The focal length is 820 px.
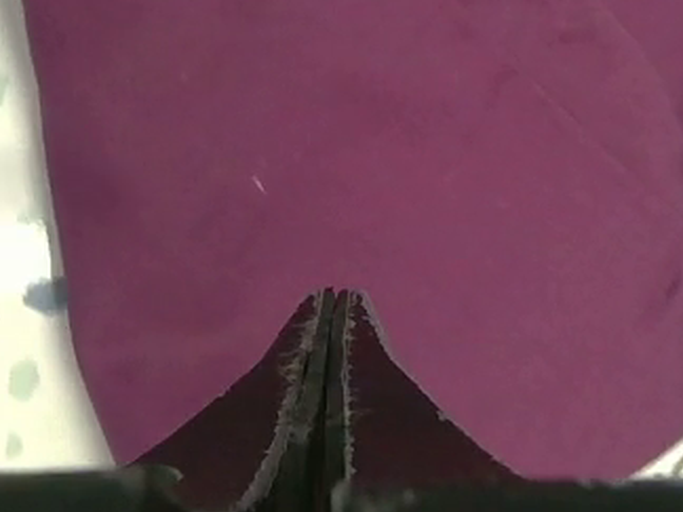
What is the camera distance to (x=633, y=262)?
0.360 m

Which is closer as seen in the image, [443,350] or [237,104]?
[237,104]

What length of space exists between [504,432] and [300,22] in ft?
0.650

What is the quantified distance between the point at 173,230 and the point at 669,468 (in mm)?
356

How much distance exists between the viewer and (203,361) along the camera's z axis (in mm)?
268

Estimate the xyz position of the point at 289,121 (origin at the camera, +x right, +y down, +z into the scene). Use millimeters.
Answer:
(-16, -43, 261)

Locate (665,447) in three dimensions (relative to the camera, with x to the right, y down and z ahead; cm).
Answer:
(17.0, 10.0, 43.4)

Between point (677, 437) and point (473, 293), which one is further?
point (677, 437)

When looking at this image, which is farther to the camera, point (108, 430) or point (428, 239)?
point (428, 239)

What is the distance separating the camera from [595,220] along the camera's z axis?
33.9 centimetres

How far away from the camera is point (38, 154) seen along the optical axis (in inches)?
9.12

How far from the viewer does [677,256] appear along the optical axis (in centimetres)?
36.8

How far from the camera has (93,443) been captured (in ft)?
0.898

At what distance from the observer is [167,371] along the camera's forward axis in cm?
26.5

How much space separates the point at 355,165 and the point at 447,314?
0.076 metres

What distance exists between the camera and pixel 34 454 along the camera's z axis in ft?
0.866

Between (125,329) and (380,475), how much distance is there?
0.628 ft

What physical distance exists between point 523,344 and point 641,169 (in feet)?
0.293

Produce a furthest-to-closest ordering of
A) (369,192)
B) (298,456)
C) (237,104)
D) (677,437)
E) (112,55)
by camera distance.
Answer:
1. (677,437)
2. (369,192)
3. (237,104)
4. (112,55)
5. (298,456)

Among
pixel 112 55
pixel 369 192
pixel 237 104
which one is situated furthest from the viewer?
pixel 369 192

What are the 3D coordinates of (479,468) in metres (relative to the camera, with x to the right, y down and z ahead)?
(0.013, 0.020, 0.080)

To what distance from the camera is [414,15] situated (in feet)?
0.893

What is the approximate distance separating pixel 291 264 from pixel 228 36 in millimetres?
76
